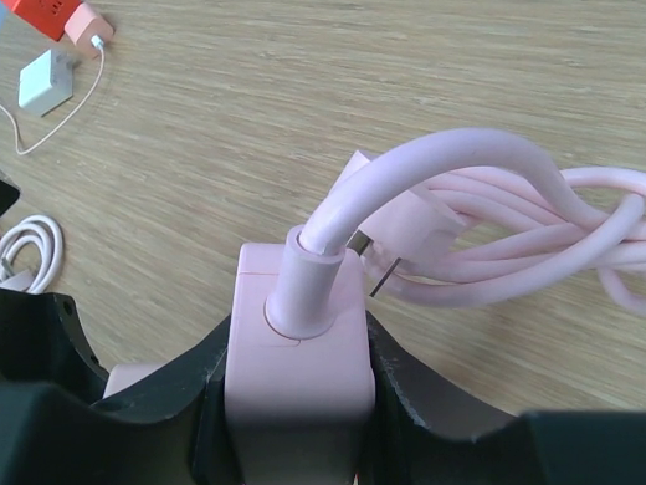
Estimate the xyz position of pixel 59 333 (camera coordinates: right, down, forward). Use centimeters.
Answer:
(-12.8, 4.4, 23.0)

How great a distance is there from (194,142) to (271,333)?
37.0 cm

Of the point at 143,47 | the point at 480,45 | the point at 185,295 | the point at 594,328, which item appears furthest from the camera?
the point at 143,47

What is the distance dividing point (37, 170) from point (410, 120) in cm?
43.3

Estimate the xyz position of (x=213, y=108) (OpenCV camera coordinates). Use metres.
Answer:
(-0.098, -0.119, 0.437)

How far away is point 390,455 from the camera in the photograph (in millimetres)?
75

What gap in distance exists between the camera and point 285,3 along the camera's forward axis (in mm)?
431

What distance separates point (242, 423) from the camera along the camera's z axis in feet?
0.295

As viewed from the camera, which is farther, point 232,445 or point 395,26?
point 395,26

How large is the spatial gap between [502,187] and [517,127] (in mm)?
150

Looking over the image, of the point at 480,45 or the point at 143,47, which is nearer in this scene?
the point at 480,45

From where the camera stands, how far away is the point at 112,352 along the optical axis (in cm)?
41.4

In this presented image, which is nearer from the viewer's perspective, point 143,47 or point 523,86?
point 523,86

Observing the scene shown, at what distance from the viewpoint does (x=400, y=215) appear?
0.426 feet

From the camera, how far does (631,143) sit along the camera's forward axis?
274mm

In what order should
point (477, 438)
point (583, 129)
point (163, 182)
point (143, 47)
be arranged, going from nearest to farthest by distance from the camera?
point (477, 438)
point (583, 129)
point (163, 182)
point (143, 47)

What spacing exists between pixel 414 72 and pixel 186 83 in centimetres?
22.5

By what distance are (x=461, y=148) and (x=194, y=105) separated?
40.4 cm

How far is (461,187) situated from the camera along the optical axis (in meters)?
0.177

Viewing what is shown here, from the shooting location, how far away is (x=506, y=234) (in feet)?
0.939

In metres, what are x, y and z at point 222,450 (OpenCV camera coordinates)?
(-0.019, 0.040, 0.092)

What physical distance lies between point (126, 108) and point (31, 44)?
0.252 m

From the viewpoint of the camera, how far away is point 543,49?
0.313m
